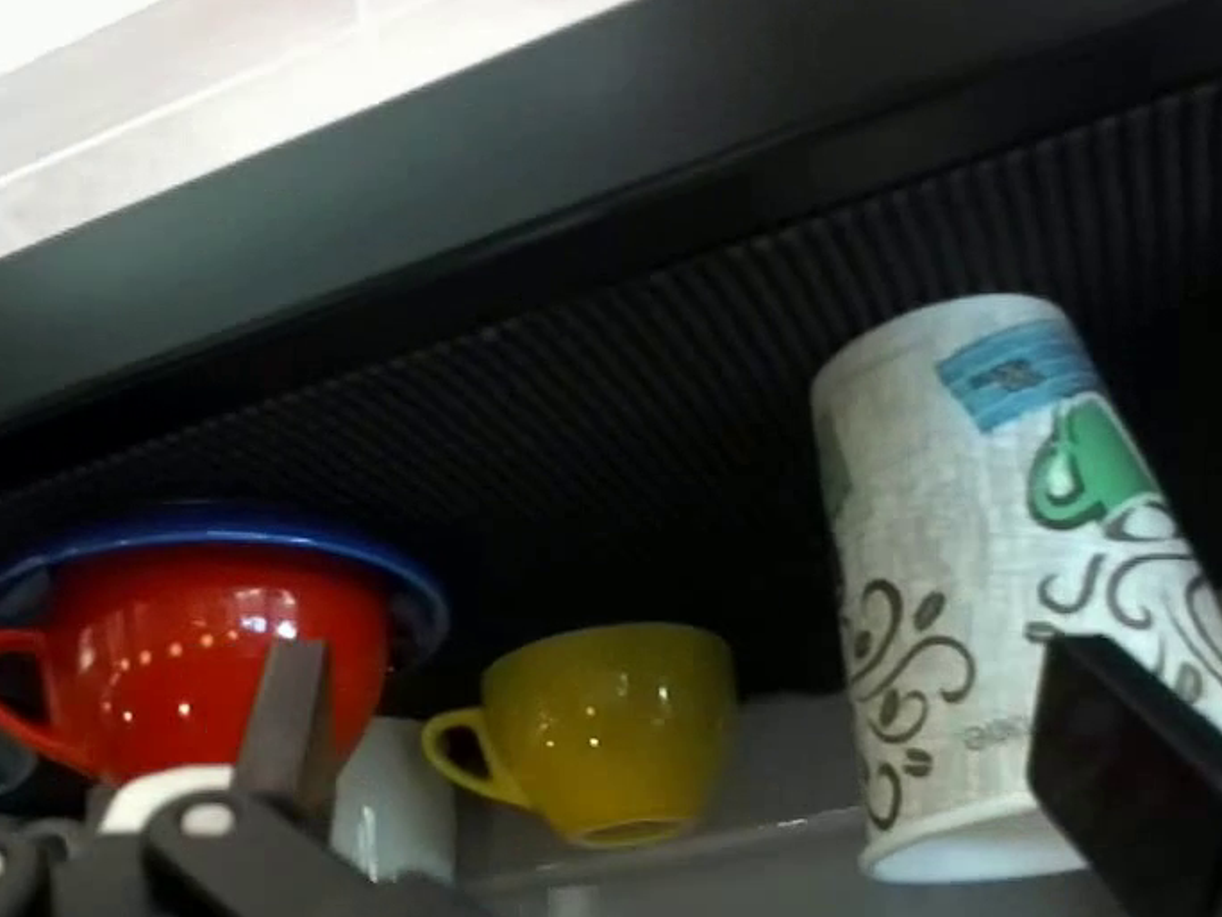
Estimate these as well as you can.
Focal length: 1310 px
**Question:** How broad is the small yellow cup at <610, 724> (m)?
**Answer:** approximately 0.076 meters

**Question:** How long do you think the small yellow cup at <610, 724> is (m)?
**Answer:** approximately 0.112 meters

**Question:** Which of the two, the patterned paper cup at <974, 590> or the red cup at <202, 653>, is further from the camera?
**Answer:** the red cup

